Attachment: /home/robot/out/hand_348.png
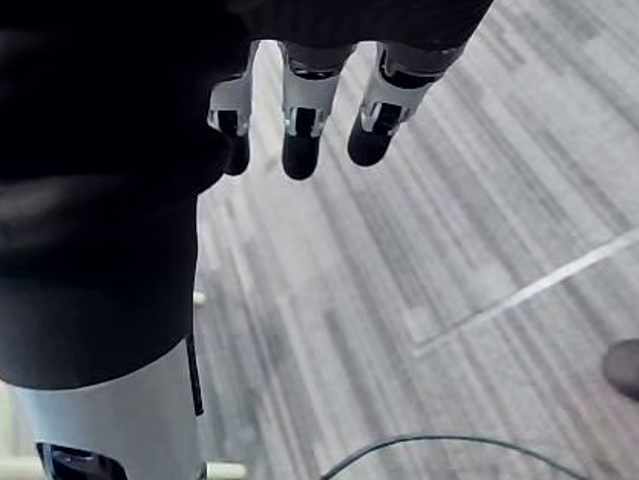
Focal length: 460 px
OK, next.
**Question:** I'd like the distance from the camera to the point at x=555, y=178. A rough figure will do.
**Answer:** 635mm

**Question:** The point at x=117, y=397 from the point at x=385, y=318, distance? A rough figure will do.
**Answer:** 628mm

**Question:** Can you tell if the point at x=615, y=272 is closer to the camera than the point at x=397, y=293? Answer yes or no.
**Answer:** yes

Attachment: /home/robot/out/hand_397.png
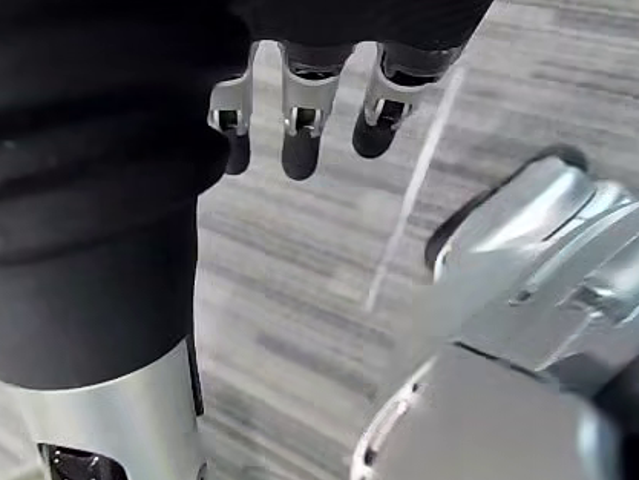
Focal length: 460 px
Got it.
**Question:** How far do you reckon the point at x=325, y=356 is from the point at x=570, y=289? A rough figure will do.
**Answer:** 454mm

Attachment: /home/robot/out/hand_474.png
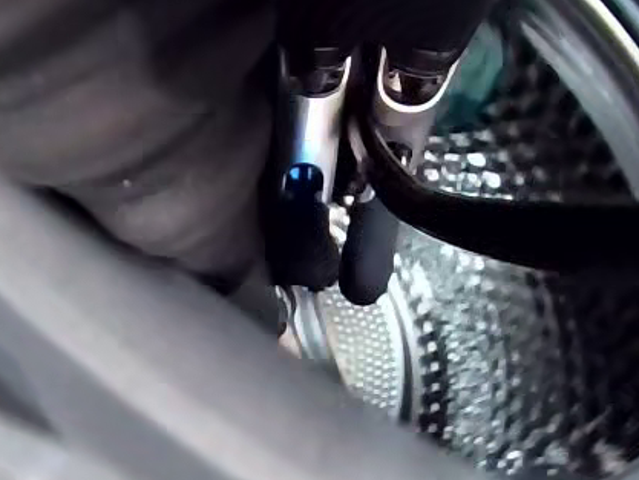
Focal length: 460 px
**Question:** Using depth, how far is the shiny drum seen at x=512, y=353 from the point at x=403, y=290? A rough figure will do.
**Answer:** 127mm

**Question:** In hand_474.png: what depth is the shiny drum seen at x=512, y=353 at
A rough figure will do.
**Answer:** 394mm

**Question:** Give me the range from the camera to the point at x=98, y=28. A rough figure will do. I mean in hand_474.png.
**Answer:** 110mm

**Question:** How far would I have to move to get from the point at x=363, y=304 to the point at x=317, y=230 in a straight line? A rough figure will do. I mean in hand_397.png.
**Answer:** 112mm

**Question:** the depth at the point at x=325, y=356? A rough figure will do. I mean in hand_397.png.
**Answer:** 602mm

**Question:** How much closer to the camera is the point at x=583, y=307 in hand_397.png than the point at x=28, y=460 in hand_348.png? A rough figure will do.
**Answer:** 310mm

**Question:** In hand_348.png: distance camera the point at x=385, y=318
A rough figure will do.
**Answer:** 682mm

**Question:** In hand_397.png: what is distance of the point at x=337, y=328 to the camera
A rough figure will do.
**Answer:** 599mm

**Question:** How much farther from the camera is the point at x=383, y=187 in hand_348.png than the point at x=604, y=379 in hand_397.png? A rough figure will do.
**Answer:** 615mm

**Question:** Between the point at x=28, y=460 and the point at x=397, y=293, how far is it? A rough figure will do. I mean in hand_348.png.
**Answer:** 521mm

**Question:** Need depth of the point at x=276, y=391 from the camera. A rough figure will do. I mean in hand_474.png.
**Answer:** 99mm

